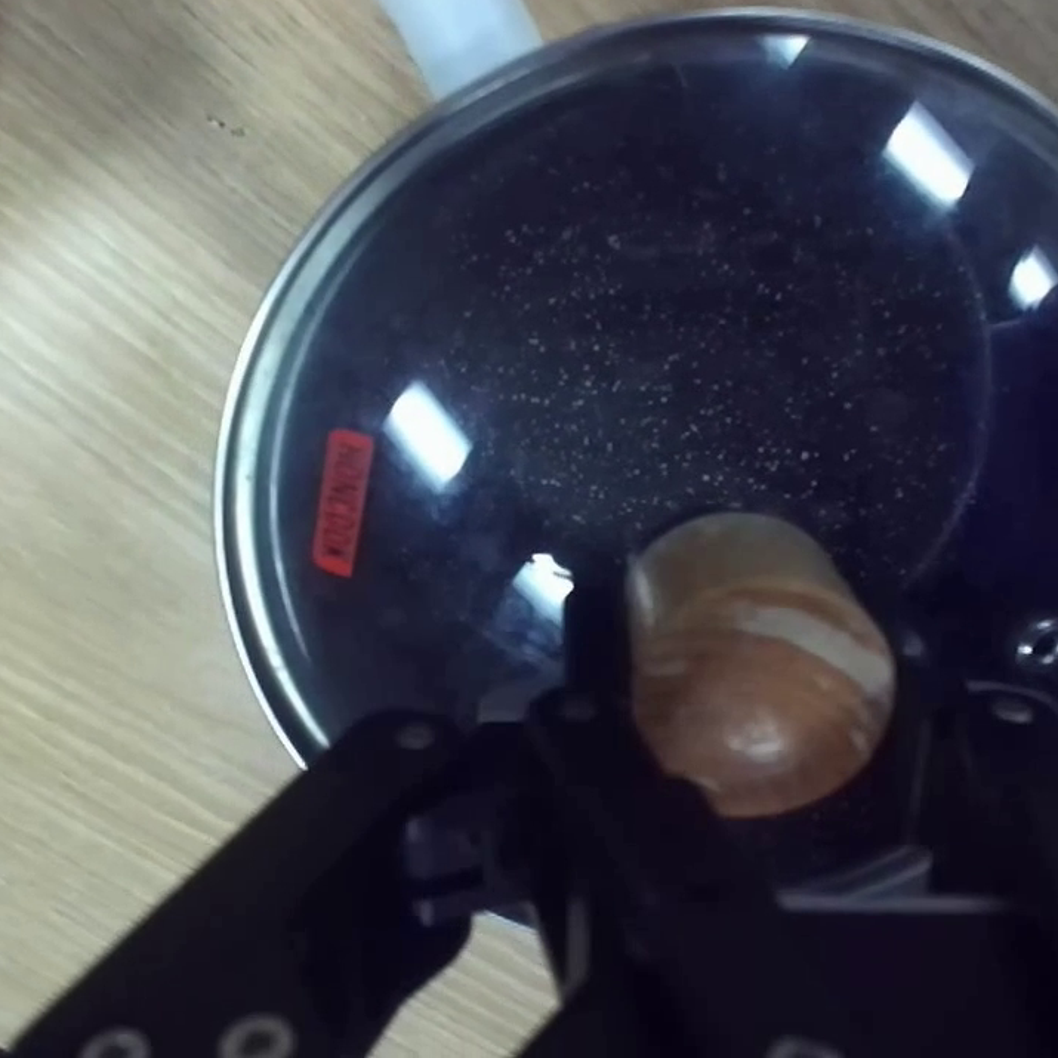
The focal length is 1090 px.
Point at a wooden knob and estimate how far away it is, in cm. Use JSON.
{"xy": [761, 653], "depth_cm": 14.0}
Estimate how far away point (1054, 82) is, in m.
0.244
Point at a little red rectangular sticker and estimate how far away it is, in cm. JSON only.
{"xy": [346, 446], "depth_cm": 17.9}
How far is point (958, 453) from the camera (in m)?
0.185
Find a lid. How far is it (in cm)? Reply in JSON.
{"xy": [749, 271], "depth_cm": 17.7}
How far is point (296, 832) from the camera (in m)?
0.102
